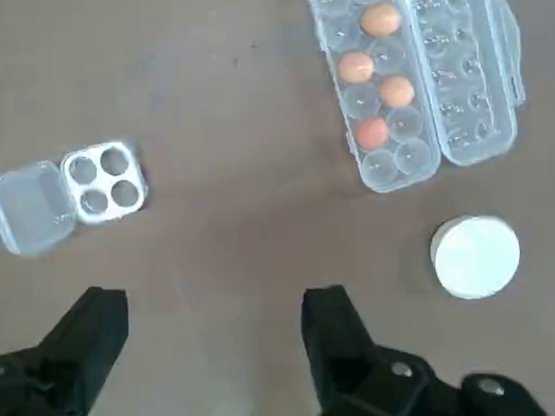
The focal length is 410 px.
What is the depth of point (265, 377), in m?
0.651
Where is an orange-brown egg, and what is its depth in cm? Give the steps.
Position in the image: (354, 66)
Endpoints: (339, 67), (373, 67)
Apparent size = 373 - 339 = 34 px
True size ~ 4.3 cm
Depth = focal length * true size / apparent size = 410 * 4.3 / 34 = 51.9 cm
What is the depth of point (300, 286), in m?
0.622
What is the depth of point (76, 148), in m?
0.584
